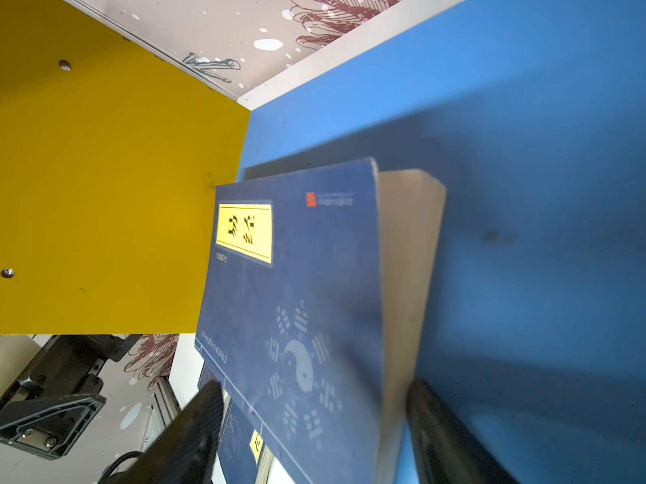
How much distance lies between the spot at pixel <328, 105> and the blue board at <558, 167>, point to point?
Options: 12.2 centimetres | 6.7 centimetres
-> 12.2 centimetres
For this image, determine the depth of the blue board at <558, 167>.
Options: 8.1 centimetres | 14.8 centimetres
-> 8.1 centimetres
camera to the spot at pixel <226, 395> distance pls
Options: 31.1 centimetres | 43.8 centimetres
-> 43.8 centimetres
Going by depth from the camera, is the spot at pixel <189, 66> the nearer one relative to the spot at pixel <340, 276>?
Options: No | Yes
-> No
